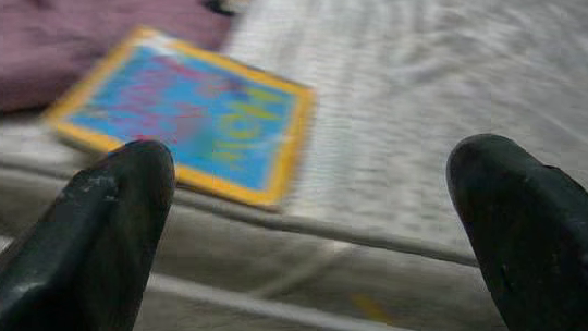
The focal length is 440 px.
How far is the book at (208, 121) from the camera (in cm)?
38.0
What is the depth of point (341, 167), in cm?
38.7
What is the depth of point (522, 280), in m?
0.07
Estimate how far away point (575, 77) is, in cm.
55.5
